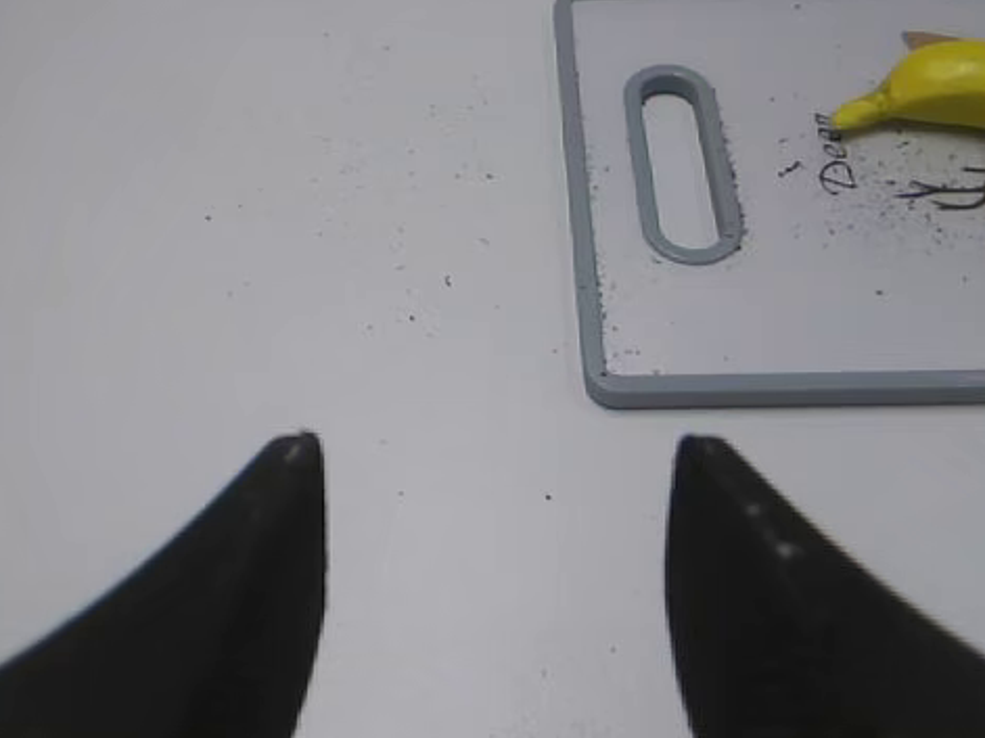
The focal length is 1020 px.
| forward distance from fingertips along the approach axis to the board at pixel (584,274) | 270 millimeters |
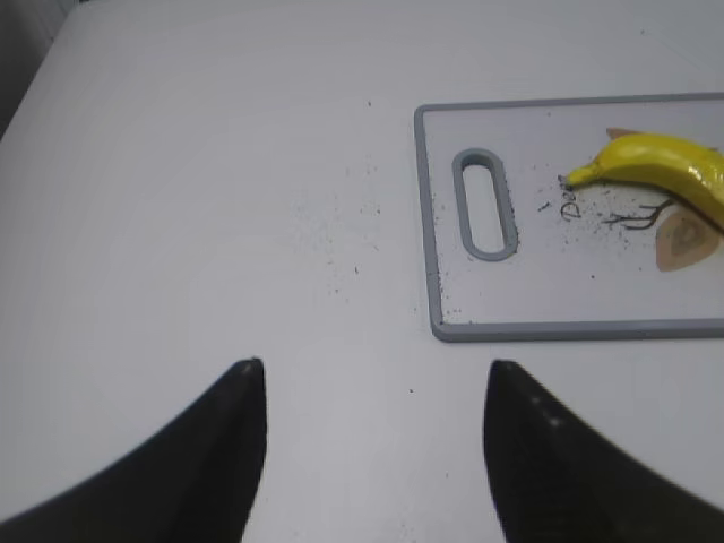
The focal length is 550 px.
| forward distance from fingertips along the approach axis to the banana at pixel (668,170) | 304 millimeters |
